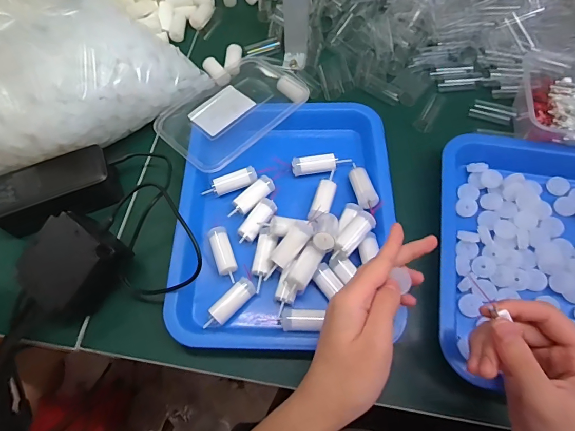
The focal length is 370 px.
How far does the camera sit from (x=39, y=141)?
1.241ft

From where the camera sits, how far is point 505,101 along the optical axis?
0.49m

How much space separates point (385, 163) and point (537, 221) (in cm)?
16.4

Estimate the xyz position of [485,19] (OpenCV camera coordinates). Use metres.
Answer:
(0.249, -0.248, 0.484)

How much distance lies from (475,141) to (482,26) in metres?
0.17

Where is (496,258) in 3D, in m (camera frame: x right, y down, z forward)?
(0.206, 0.043, 0.380)

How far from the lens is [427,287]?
371 millimetres

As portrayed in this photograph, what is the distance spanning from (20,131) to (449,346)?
455 mm

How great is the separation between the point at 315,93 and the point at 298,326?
0.980 feet

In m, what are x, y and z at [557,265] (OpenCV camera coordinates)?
(0.262, 0.048, 0.376)

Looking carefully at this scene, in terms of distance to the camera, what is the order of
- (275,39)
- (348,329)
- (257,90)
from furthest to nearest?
(275,39) > (257,90) > (348,329)

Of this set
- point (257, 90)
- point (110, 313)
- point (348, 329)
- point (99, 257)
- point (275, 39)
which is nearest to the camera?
point (348, 329)

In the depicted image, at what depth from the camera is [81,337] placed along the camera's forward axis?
1.196 feet

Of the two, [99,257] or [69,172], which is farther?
[69,172]

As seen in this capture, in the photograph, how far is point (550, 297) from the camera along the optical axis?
0.37 metres

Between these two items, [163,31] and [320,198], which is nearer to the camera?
[320,198]

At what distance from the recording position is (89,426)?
807 mm

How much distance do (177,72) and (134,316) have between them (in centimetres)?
29.4

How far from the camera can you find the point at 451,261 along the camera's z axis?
363 millimetres

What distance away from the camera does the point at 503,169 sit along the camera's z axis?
0.44m

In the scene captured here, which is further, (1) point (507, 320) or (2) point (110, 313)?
(2) point (110, 313)

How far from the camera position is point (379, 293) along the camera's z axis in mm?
270

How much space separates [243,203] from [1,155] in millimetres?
264
